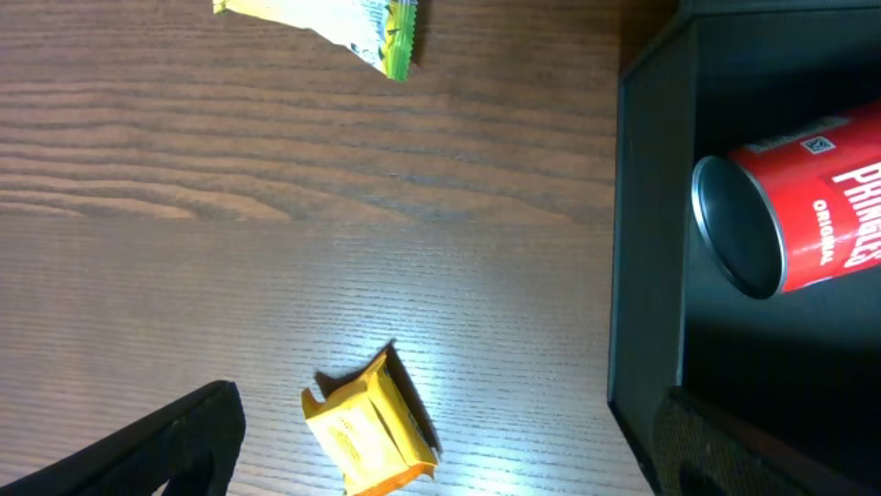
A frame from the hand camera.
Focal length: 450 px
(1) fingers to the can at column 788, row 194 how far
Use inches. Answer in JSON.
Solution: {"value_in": 6.3}
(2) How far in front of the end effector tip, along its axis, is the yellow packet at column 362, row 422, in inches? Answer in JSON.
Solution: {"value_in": 4.1}
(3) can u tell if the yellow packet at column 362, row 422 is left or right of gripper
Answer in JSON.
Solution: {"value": "left"}
